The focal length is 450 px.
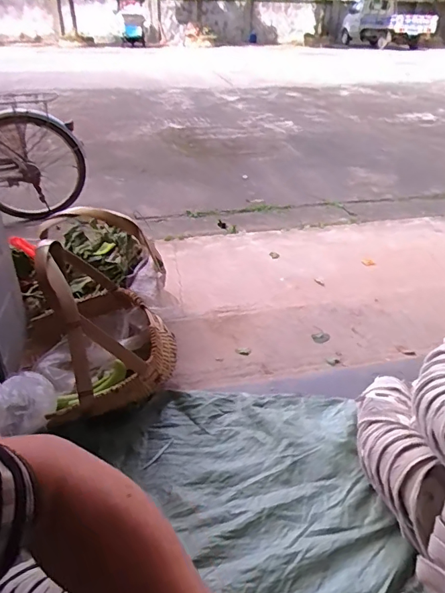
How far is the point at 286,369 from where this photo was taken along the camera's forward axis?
135.7 centimetres

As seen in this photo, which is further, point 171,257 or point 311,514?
point 171,257

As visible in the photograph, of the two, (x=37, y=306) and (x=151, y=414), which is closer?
(x=151, y=414)

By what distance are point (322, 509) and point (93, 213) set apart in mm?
977

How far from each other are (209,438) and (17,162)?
1628 millimetres

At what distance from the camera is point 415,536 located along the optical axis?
0.818m

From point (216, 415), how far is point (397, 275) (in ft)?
3.776

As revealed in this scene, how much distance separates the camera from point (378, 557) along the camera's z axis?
33.96 inches

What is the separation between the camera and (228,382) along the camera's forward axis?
1301 millimetres

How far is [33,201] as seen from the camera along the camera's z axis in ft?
7.273

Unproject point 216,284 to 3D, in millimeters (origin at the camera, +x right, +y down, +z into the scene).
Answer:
(-23, -47, 1820)

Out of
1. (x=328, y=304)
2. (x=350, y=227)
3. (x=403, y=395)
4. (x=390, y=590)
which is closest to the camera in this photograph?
(x=390, y=590)

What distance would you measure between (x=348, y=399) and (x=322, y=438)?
0.513 feet

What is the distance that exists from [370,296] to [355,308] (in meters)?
0.120

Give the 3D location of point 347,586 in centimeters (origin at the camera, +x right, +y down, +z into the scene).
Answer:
(22.5, 52.4, 81.7)

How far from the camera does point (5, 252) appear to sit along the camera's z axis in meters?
1.186

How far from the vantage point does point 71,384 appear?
3.883ft

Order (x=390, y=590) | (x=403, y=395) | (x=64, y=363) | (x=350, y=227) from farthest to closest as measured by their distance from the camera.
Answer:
(x=350, y=227) > (x=64, y=363) > (x=403, y=395) > (x=390, y=590)

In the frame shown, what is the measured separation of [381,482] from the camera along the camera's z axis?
90.0 centimetres

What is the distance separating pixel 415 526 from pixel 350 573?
0.150 meters

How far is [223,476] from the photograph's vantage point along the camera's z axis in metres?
1.014

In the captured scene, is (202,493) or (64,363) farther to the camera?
(64,363)

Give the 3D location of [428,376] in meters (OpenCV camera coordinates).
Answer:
(0.437, 0.170, 0.961)
